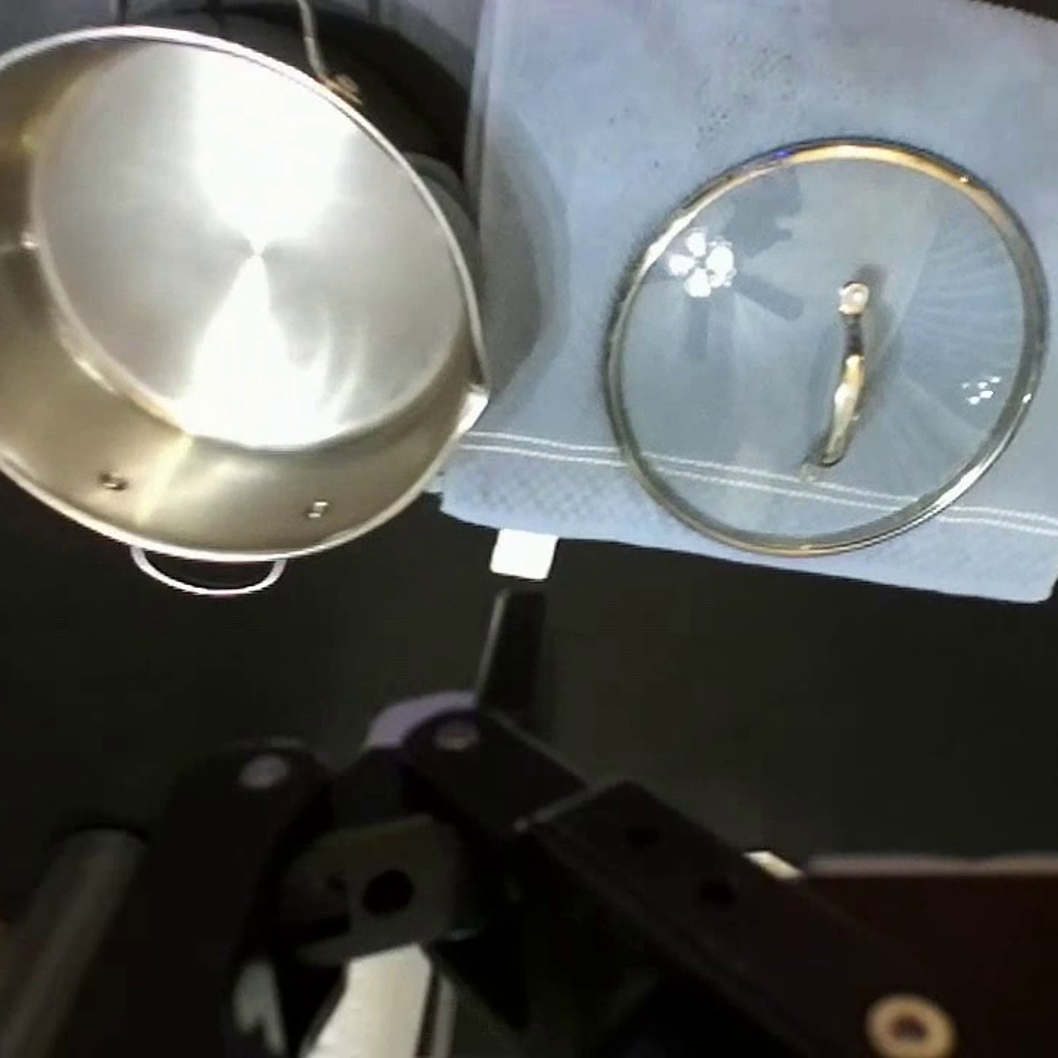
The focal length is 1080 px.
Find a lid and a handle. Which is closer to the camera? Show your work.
Lid: pixel (829, 321), depth: about 61.1 cm
Handle: pixel (203, 589), depth: about 67.8 cm
Compare the depths: 61.1 < 67.8
Answer: lid
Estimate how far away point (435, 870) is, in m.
0.12
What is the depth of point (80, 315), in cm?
58.7
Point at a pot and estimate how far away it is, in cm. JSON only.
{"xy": [177, 276], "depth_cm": 58.0}
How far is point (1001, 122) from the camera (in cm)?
56.1
